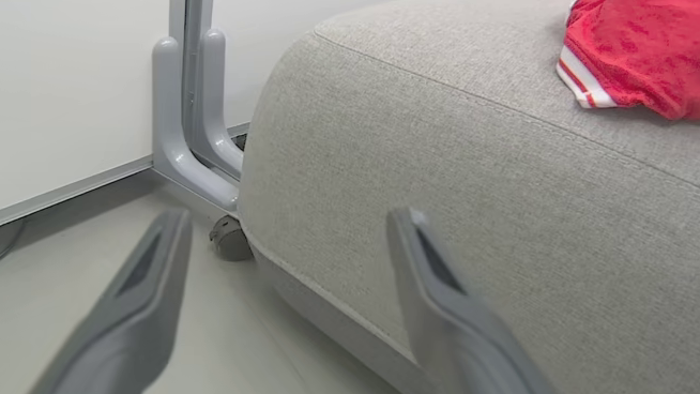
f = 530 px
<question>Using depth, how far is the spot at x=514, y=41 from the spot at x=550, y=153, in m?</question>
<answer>0.120 meters</answer>
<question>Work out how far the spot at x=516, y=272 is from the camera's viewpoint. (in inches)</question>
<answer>14.1 inches</answer>
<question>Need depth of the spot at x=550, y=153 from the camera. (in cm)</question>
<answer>34.0 centimeters</answer>
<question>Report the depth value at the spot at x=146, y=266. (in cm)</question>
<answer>8.6 centimeters</answer>
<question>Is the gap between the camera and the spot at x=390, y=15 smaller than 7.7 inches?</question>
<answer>no</answer>
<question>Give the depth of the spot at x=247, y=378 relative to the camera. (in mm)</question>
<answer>535 millimeters</answer>
